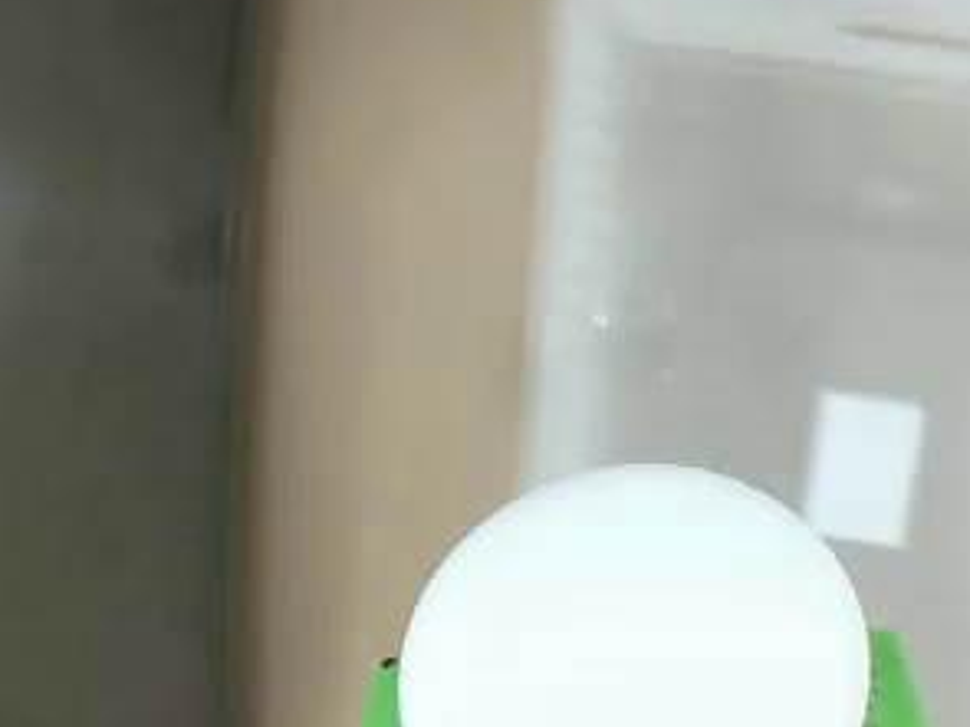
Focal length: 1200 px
Question: depth of the small white label
Answer: 41.6 cm

Question: 6 cm: is the small white label wider than that? Write 1 for yes and 0 for no.
Answer: 0

